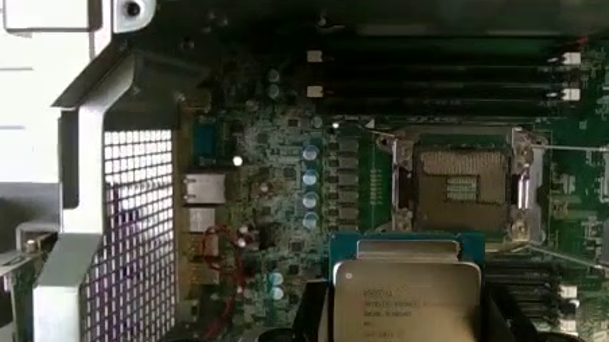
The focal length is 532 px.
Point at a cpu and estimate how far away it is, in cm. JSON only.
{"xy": [406, 323], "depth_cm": 14.0}
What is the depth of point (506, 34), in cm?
31.6
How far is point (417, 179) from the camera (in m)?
0.325
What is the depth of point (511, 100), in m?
0.323
